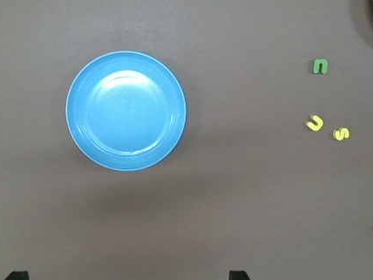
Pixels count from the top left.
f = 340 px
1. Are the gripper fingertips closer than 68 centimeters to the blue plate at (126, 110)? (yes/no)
yes
